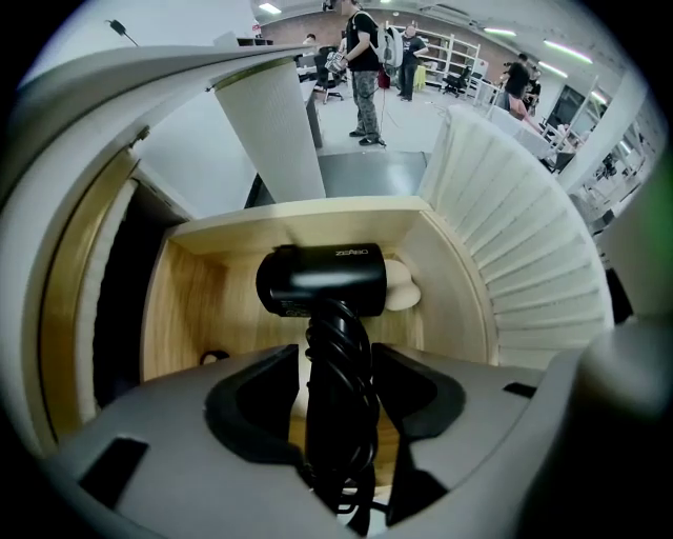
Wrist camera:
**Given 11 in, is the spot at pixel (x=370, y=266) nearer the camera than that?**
Yep.

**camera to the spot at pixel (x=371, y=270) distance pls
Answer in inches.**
Somewhere near 4.6 in.

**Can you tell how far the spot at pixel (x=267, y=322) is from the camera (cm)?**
18.6 cm, roughly.

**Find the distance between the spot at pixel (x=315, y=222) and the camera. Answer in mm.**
I'd estimate 127 mm.

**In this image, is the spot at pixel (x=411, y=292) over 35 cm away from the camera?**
Nope.

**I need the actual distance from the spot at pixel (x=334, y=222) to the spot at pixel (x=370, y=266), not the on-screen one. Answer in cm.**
Just about 4.7 cm.

